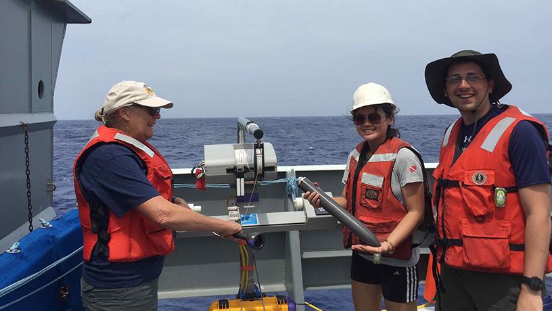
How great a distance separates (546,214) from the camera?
5.95 feet

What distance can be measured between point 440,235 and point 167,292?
3.19 metres

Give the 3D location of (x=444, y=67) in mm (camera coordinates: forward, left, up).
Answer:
(2236, -898, 466)

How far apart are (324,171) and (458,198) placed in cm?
259

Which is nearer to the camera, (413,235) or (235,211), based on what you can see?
(413,235)

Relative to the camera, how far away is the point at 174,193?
174 inches

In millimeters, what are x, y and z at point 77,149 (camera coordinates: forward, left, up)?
(22875, 10802, 350)

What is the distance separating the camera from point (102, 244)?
2.02 meters

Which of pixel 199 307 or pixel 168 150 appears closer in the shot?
pixel 199 307

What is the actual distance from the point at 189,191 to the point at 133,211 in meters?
2.47

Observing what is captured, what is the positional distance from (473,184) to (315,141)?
2413 centimetres

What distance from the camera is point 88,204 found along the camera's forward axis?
202 cm

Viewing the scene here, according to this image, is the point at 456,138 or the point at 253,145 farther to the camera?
the point at 253,145

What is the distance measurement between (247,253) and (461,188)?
1659 millimetres

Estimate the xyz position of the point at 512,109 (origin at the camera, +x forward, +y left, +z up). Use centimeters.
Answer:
(206, -116, 23)

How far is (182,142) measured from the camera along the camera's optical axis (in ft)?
81.4

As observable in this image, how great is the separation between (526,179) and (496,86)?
22.2 inches

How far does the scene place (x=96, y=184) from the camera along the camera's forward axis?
1910 millimetres

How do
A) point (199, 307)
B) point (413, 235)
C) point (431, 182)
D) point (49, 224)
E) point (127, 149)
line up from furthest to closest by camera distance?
point (199, 307)
point (431, 182)
point (49, 224)
point (413, 235)
point (127, 149)

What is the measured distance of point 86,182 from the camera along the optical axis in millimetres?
1932

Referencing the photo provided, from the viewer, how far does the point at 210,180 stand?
285 cm

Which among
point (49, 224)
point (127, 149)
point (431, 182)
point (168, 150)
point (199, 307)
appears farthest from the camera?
point (168, 150)

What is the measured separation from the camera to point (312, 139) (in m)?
27.6
